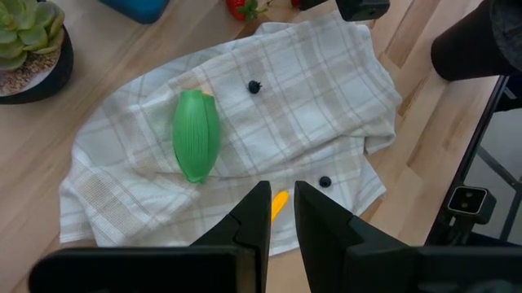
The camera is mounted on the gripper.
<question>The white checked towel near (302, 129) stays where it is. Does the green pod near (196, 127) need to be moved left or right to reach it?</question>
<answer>Right</answer>
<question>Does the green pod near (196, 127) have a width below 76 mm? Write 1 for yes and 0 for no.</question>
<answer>1</answer>
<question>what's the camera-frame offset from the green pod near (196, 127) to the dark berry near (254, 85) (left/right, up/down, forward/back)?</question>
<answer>52 mm to the right, 52 mm up and 55 mm forward</answer>
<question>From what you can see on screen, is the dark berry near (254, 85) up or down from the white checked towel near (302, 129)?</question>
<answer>Up</answer>
